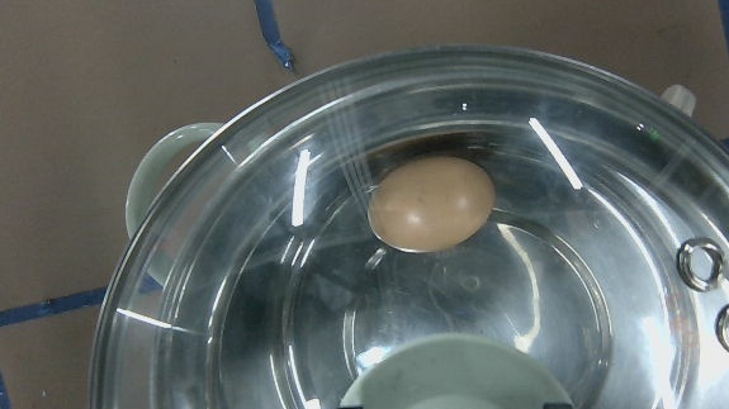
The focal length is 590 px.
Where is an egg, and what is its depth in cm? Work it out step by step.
Location: (432, 203)
Edge pixels: (370, 203), (493, 203)
Size in the image = 493 − 370 = 123 px
True size ≈ 5.3 cm
Depth = focal length × true size / size in the image = 590 × 5.3 / 123 = 25.4 cm
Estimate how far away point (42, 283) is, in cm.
36.9
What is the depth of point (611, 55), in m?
0.309
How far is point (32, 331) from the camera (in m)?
0.374
